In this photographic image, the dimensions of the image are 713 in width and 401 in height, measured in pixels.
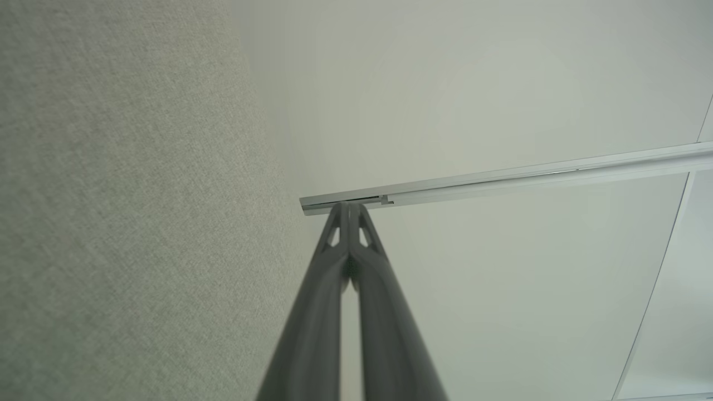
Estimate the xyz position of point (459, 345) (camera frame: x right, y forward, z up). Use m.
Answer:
(0.368, 0.979, -0.569)

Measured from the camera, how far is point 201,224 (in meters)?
0.210

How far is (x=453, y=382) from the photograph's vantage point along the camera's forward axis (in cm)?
106.8

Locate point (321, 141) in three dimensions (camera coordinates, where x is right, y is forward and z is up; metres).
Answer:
(-0.094, 0.718, 0.124)

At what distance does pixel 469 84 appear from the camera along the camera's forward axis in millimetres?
617

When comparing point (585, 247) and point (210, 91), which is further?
point (585, 247)

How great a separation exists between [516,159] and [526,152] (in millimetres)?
26

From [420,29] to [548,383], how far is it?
51.06 inches

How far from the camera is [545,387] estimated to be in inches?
39.62

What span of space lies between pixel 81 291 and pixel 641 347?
139.3 centimetres

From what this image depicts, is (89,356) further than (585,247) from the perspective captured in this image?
No

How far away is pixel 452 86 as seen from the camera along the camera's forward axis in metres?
0.624

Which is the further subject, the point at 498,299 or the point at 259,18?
the point at 498,299

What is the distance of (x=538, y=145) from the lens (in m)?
0.657

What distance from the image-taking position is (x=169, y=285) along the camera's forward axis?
0.172 meters

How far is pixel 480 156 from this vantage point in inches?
27.17

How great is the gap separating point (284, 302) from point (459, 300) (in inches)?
29.51

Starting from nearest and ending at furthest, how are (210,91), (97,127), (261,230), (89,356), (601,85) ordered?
(89,356) < (97,127) < (210,91) < (261,230) < (601,85)

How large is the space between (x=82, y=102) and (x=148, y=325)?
0.129 m

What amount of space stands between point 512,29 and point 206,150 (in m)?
0.628

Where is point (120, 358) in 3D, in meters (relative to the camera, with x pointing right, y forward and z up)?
(-0.125, 0.137, -0.090)

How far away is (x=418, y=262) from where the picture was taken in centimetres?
85.6

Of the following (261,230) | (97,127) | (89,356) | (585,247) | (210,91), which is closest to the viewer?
(89,356)
